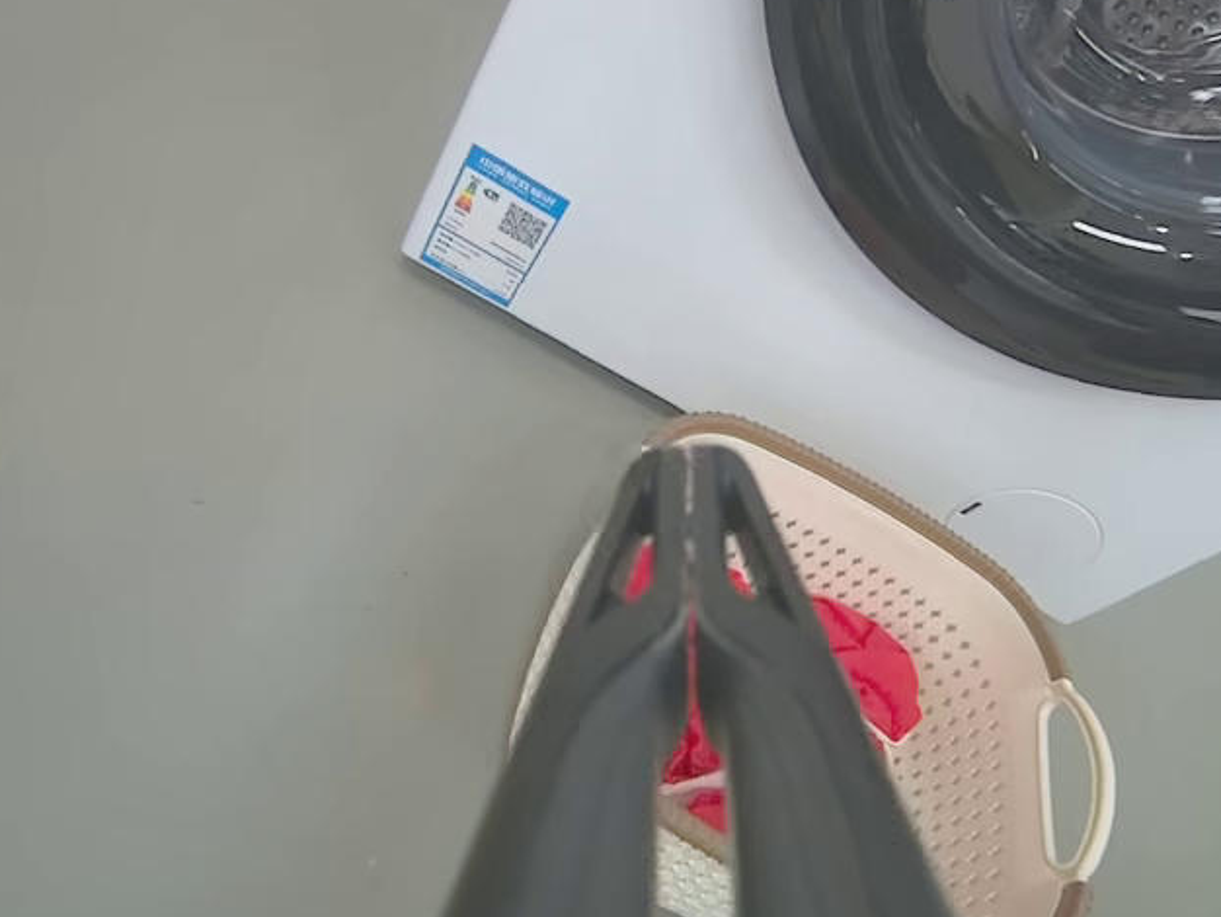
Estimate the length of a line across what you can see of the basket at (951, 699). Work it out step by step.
Actual span: about 27.8 cm
Edge pixels: (787, 440), (1086, 911)
Apparent span = sqrt((1086 - 787)^2 + (911 - 440)^2) = 558 px
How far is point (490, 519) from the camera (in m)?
0.592
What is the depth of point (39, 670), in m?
0.434
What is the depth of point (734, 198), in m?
0.556
